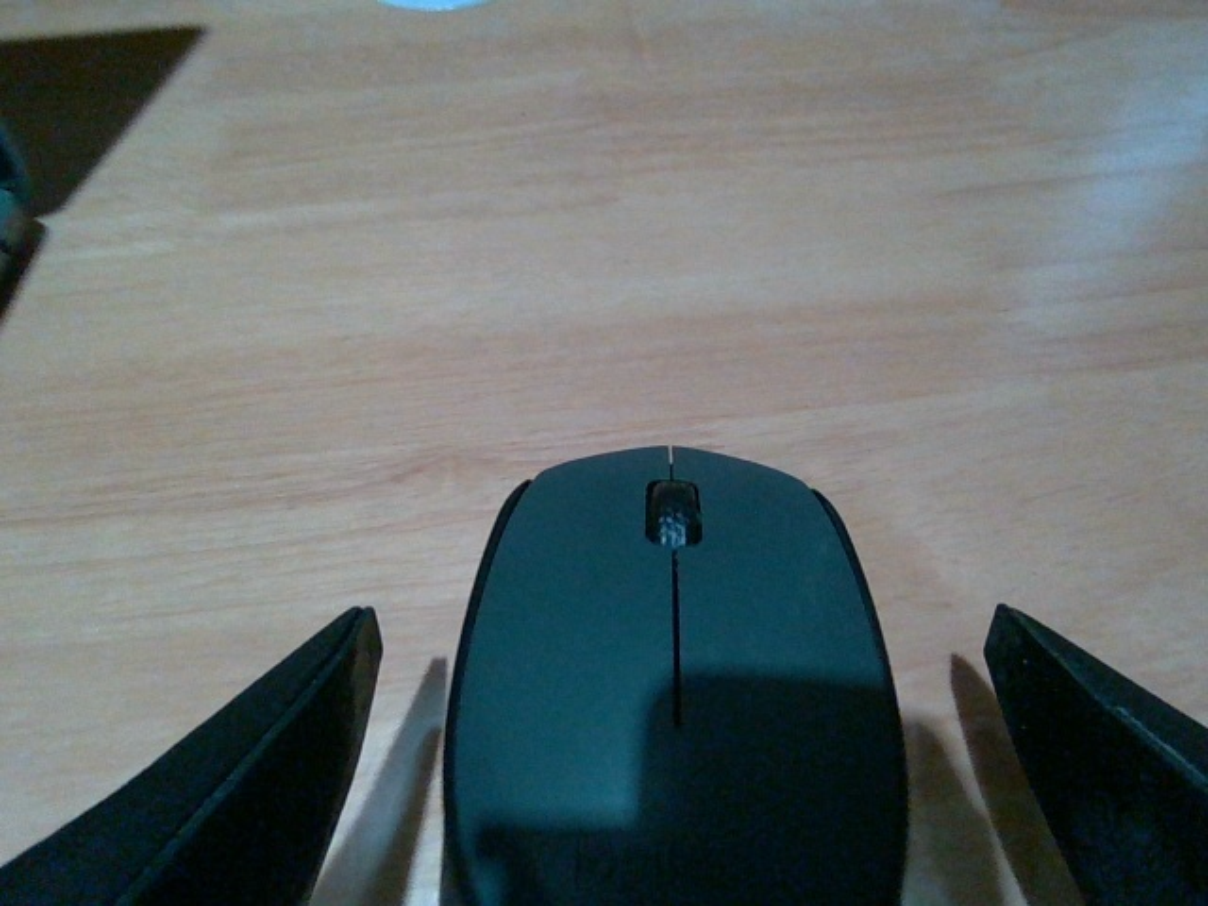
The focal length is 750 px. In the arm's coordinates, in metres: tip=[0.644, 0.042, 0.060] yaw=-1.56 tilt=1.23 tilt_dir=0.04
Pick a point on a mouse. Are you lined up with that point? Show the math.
Mouse: at (672, 691)
Spot straight below the gripper: (663, 630)
Offset right in the image ≈ 0.001 m
Offset up in the image ≈ -0.011 m
Image right, in the arm's axes = (cos(yaw), sin(yaw)) = (cos(-1.56), sin(-1.56)) = (0.011, -1.000)
Image up, in the arm's axes = (-sin(yaw), cos(yaw)) = (1.000, 0.011)
Move = offset right × image right + offset up × image up = 0.001 × (0.011, -1.000) + (-0.011) × (1.000, 0.011) = (-0.011, -0.001) m
Target = tip + move = (0.644, 0.042) + (-0.011, -0.001) = (0.633, 0.041) m
Length of the move = √((-0.011)² + (-0.001)²) = 0.011 m
Lined up (within 0.02 m)? 0.011 < 0.02, so yes
